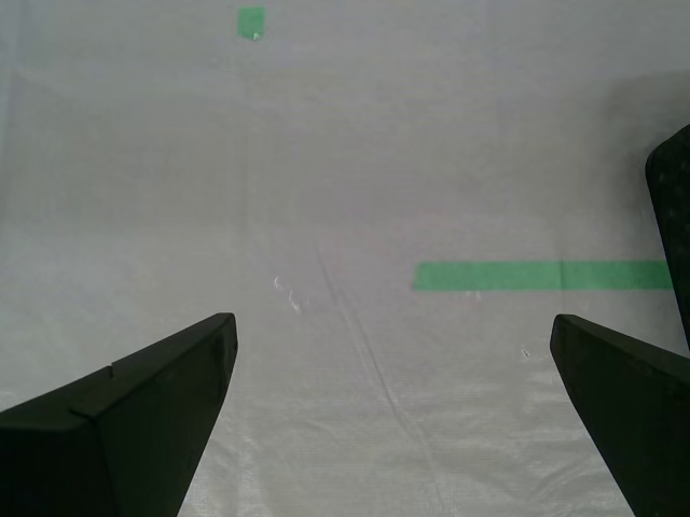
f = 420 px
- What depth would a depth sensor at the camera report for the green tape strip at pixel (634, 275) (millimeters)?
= 269
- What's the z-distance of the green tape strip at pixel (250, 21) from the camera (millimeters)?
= 304
